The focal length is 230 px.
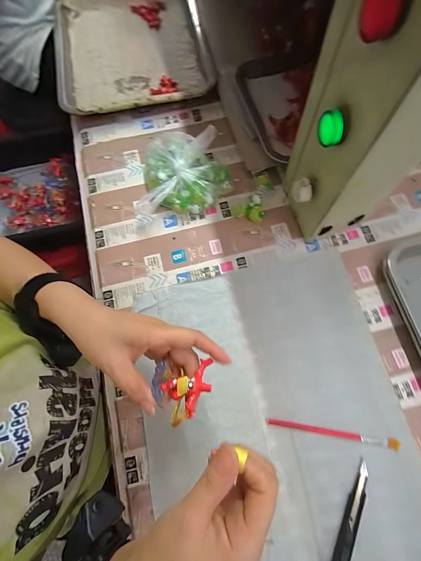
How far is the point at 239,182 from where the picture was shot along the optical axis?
38.8cm

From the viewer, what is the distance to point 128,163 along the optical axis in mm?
414

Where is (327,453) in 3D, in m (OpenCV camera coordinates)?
(0.138, 0.204, 0.244)

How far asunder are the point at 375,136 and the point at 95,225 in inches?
14.13

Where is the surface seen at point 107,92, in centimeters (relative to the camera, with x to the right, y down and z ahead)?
(-17.7, -32.7, 46.9)

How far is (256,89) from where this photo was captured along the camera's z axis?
0.439 m

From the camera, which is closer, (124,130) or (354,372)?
(354,372)

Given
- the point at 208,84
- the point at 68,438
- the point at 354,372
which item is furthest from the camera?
the point at 208,84

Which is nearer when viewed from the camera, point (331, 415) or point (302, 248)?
point (331, 415)

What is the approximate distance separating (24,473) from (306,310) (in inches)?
13.02

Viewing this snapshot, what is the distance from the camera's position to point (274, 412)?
264mm

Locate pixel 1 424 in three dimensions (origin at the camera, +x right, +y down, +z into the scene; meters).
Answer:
(-0.169, 0.120, 0.195)

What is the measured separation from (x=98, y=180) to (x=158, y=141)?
4.46 inches

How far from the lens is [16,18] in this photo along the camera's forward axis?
741mm

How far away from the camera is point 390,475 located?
227 mm

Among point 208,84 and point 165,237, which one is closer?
point 165,237

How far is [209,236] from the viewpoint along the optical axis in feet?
1.166

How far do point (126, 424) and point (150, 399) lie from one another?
0.417 feet

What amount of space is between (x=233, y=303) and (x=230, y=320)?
0.024m

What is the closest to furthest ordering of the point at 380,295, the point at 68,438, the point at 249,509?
the point at 249,509
the point at 68,438
the point at 380,295

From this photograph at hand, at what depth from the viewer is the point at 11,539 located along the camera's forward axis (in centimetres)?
17.5

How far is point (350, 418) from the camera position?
0.250m

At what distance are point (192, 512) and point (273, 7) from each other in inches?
29.92
